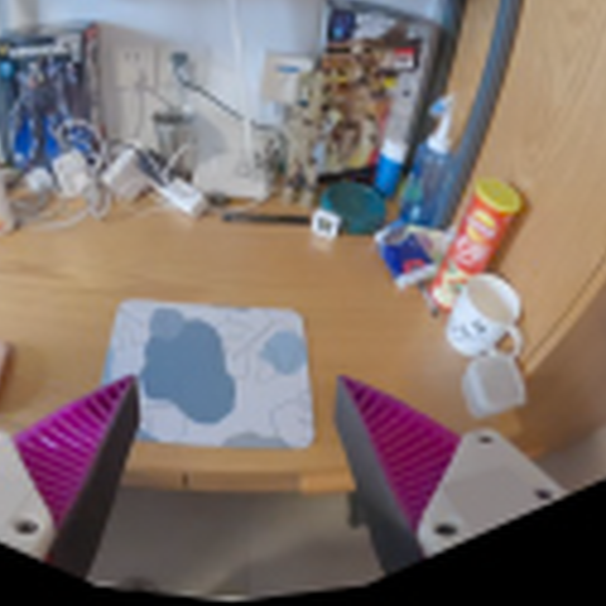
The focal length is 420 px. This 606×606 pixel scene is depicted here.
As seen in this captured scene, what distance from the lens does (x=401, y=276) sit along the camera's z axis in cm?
68.7

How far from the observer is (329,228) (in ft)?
2.407

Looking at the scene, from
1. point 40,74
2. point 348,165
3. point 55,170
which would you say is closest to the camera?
point 40,74

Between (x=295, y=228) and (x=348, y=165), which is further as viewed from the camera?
(x=348, y=165)

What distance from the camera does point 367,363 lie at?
1.927 feet

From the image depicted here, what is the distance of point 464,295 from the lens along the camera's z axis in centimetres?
57.7

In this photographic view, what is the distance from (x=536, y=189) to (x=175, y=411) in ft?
1.877

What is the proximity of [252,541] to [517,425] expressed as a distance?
896 millimetres

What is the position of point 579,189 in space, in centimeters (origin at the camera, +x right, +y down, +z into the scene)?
(37.0, -12.0, 44.5)

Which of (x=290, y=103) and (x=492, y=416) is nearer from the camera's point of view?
(x=492, y=416)

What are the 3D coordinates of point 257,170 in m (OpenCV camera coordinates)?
(-0.086, -0.257, 0.792)

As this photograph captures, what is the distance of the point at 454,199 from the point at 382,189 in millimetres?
157

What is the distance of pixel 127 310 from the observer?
1.862 feet

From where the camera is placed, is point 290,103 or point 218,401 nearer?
point 218,401

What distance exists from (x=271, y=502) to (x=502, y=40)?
4.248 feet

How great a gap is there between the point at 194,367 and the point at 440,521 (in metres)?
0.487

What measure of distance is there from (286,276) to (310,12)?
1.574 ft

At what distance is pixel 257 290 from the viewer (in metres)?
0.640

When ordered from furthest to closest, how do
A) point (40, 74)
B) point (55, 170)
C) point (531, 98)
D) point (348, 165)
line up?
point (348, 165), point (55, 170), point (40, 74), point (531, 98)

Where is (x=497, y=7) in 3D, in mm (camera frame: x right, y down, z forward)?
(346, -446, 501)

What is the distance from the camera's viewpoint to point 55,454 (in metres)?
0.092

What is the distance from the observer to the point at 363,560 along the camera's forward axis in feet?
3.657

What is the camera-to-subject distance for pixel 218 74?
699 millimetres
